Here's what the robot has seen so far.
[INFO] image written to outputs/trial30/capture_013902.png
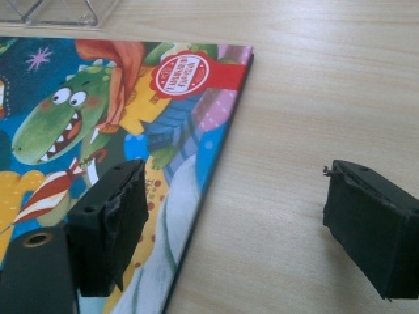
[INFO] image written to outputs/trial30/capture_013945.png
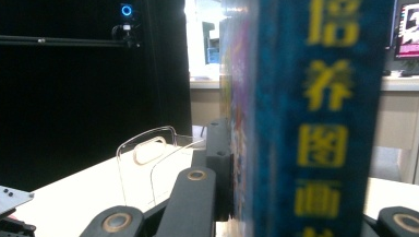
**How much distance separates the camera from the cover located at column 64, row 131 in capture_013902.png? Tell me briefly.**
Estimated at 17.4 centimeters.

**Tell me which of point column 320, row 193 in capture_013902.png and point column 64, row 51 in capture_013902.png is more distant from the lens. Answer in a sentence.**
That's point column 64, row 51 in capture_013902.png.

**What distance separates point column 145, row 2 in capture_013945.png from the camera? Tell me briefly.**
161.0 centimeters from the camera.

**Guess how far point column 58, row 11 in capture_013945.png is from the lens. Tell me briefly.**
Close to 131.1 centimeters.

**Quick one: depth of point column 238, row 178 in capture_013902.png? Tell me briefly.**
Approximately 13.4 centimeters.

